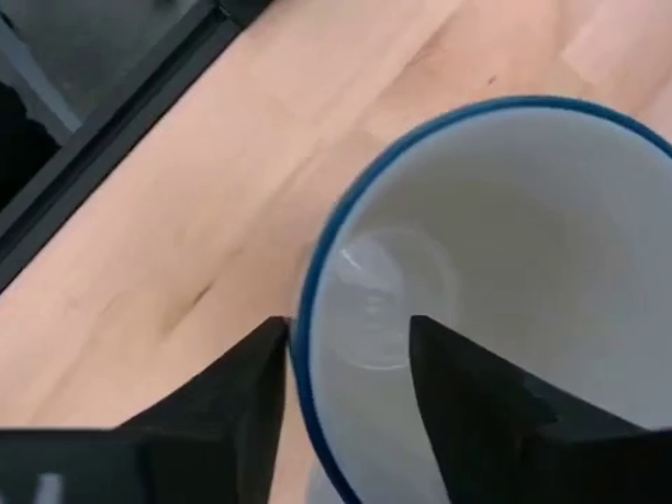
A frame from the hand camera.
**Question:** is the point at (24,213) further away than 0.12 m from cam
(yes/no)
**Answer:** yes

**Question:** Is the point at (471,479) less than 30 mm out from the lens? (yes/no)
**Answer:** no

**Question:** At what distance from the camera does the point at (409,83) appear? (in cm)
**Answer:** That's 18.9 cm.

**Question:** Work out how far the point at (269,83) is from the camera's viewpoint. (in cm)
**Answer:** The camera is 17.9 cm from the point at (269,83).

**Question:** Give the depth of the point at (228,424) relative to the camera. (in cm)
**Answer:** Its depth is about 5.8 cm.

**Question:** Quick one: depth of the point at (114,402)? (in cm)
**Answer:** Around 16.8 cm.

